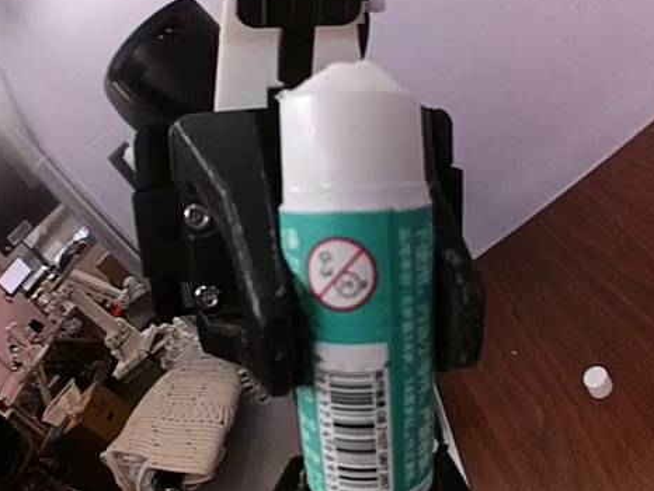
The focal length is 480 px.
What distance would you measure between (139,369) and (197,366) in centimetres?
56.7

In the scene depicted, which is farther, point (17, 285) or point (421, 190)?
point (17, 285)

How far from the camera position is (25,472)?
2135 mm

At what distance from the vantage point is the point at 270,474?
62.0 cm

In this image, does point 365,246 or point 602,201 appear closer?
point 365,246

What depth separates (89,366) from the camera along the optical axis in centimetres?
351.5

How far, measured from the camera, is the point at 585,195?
59.8 centimetres

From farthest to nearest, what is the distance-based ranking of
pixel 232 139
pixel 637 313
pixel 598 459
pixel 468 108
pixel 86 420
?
pixel 86 420 → pixel 468 108 → pixel 637 313 → pixel 598 459 → pixel 232 139

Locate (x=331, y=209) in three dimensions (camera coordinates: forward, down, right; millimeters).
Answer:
(64, -5, 1)

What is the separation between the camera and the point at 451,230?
0.08 m

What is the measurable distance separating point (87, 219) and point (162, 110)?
568 mm

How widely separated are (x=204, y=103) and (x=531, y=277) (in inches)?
19.73

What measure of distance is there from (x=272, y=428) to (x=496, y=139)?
1.810 feet

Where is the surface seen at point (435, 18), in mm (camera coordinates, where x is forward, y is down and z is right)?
(578, -304, 143)

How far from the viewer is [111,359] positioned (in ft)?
10.90

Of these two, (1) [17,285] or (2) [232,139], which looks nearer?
(2) [232,139]

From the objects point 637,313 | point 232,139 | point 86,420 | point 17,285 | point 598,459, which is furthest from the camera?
point 17,285

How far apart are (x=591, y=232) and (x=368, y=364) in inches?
23.02

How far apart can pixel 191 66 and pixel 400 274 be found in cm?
16.0

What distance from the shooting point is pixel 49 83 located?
0.58 meters

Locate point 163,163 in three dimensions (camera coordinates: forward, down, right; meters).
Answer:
(0.136, -0.024, -0.049)

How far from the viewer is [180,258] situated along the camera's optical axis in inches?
5.40

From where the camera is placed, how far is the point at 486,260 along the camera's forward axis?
66.4 centimetres
